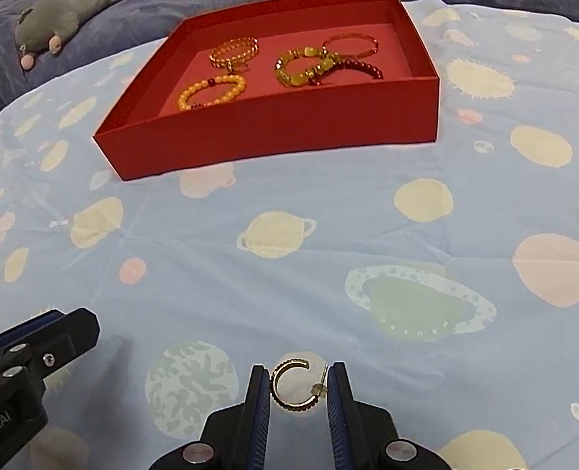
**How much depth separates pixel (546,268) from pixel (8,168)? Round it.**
0.23 m.

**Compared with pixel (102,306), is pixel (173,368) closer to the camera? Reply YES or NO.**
YES.

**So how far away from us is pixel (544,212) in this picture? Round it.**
0.19 m.

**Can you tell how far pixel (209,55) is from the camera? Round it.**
0.42 m.

